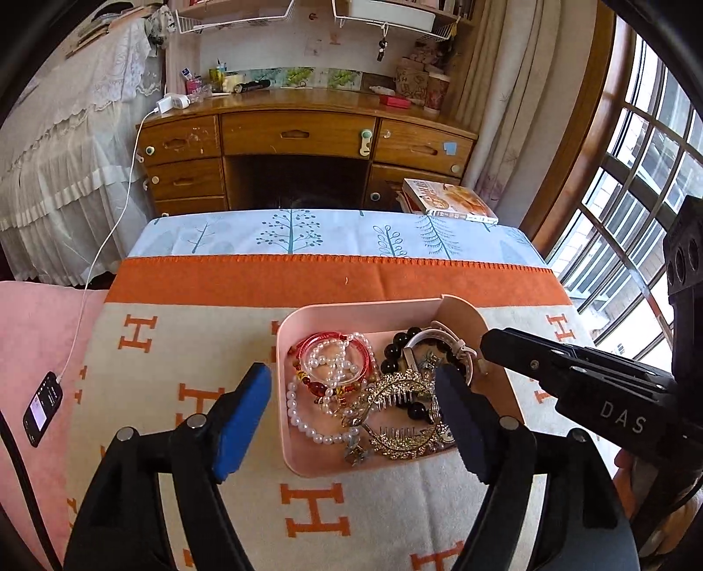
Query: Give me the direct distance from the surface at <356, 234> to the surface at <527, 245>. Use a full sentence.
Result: Measured point to point, the surface at <356, 234> and the surface at <527, 245> are 319mm apart.
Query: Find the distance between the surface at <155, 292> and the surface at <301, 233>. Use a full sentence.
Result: The distance from the surface at <155, 292> to the surface at <301, 233> is 198mm.
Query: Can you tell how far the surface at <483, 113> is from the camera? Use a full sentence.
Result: The surface at <483, 113> sits 654mm from the camera.
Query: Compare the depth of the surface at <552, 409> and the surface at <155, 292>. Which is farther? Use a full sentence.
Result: Between the surface at <552, 409> and the surface at <155, 292>, the one lying at greater depth is the surface at <155, 292>.
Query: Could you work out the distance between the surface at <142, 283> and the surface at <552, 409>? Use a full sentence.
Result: The segment joining the surface at <142, 283> and the surface at <552, 409> has a length of 490mm.
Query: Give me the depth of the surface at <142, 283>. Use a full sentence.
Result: Looking through the camera, the surface at <142, 283> is about 254mm away.
